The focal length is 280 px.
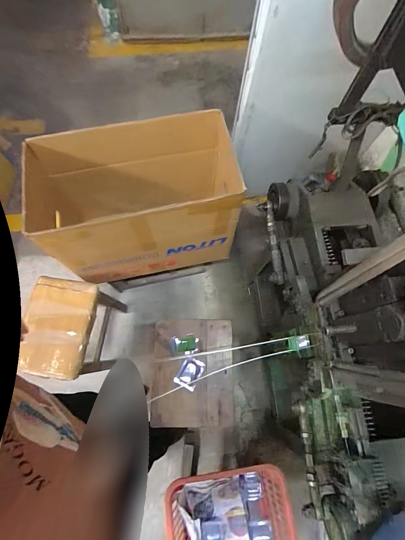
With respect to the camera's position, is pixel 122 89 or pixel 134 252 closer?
pixel 134 252

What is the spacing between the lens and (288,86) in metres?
0.99

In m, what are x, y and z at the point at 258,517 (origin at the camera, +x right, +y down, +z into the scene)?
(0.198, 0.875, 0.981)

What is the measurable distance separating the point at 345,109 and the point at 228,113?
1.59 meters

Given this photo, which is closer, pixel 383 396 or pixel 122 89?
pixel 383 396

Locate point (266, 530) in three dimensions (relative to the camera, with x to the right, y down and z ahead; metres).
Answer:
(0.217, 0.889, 0.947)

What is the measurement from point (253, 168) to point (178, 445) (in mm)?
1359

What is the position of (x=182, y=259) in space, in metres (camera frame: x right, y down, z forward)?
(-0.076, -0.041, 1.083)

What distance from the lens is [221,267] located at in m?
1.57

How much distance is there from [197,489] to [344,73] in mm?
1460

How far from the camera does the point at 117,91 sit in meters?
1.88

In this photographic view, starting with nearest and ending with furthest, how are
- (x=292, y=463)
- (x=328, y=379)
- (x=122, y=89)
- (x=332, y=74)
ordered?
(x=328, y=379), (x=332, y=74), (x=292, y=463), (x=122, y=89)

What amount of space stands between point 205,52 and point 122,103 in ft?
2.28

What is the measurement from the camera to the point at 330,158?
4.526 ft

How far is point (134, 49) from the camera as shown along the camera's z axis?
1.92m

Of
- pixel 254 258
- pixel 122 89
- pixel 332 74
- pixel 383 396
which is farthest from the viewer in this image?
pixel 122 89

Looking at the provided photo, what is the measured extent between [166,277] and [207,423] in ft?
2.48

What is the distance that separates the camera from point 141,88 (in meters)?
1.87

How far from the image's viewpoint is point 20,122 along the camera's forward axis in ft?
5.70

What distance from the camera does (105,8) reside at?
5.889ft

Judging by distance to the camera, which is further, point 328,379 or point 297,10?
point 297,10

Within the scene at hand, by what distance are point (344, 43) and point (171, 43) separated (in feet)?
5.89

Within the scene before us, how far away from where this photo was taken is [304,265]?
0.82 meters
